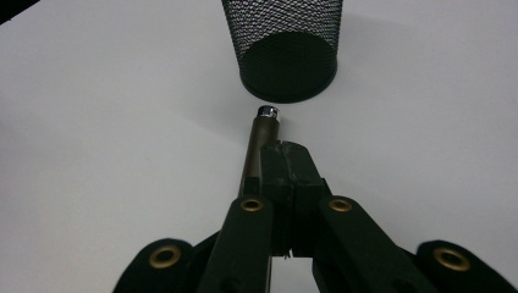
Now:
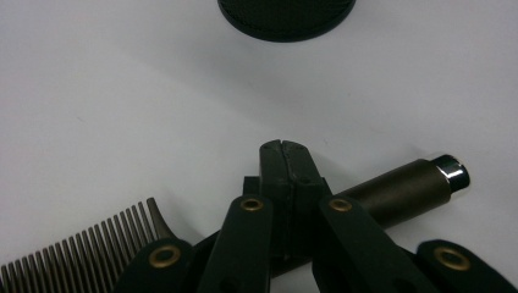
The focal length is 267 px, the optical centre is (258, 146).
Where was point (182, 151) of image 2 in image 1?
[217, 179]
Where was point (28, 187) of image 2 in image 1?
[114, 205]
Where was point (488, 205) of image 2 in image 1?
[432, 211]
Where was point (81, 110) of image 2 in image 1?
[148, 153]
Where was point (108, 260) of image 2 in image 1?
hidden
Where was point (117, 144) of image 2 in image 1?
[173, 176]
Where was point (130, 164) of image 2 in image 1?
[181, 188]
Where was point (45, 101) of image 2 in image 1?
[125, 148]
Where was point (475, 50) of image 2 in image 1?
[423, 103]
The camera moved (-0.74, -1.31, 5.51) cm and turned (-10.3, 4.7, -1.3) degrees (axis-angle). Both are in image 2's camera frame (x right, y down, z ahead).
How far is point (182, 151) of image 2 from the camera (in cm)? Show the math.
In image 1: (217, 179)
Lens distortion: small
With the camera's turn undone = (217, 179) rotated by (10.3, -4.7, 1.3) degrees = (194, 130)
Shift in y = 130 - 151 = -21 px
Pixels from centre = 130 - 146 = -16 px
Depth = (focal length * move down - pixels from centre * move ahead) / shift = (267 * (-1.31) - (-16) * 5.51) / (-21) = (-349.77 - (-88.16)) / (-21) = -261.61 / (-21) = 12.5 cm
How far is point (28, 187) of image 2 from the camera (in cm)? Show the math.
In image 1: (114, 205)
Lens distortion: small
With the camera's turn undone = (114, 205) rotated by (10.3, -4.7, 1.3) degrees = (87, 154)
Shift in x = 87 - 28 = 59 px
Pixels from centre = 87 - 258 = -171 px
Depth = (focal length * move right - pixels from centre * move ahead) / shift = (267 * (-0.74) - (-171) * 5.51) / 59 = (-197.58 - (-942.21)) / 59 = 744.63 / 59 = 12.6 cm
